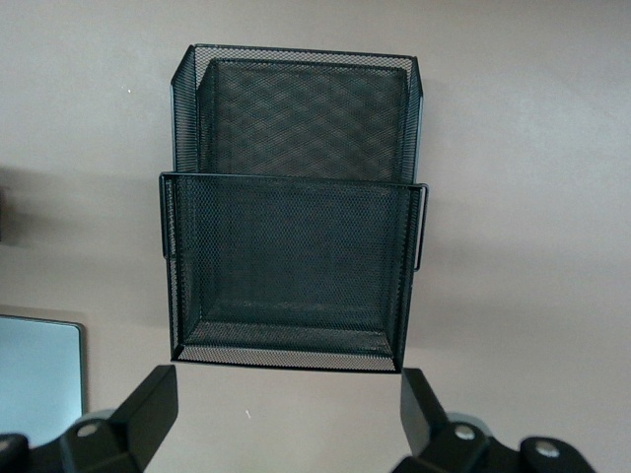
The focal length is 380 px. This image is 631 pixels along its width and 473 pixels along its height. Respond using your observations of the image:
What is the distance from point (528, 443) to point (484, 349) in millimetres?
507

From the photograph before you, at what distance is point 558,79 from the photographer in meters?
0.48

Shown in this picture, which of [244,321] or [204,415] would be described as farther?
[204,415]

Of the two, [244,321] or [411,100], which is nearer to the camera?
[411,100]

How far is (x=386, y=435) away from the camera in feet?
1.95

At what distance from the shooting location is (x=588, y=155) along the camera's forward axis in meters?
0.50

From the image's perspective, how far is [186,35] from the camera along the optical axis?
0.47 m

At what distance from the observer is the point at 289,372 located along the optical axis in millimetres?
573

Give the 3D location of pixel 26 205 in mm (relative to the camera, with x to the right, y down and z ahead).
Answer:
(-403, -45, 521)

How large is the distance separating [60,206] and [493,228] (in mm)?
595

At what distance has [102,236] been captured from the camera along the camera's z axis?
1.739ft

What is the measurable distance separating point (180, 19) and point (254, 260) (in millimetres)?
319

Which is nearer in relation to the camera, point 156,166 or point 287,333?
point 287,333

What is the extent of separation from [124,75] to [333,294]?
39.7 centimetres

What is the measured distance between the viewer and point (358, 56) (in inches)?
18.16

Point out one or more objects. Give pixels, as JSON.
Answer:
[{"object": "black wire-mesh basket", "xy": [295, 208]}]

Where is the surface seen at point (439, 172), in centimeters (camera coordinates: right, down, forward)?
(16.0, -8.6, 50.4)

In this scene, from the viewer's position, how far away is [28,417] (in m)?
0.59
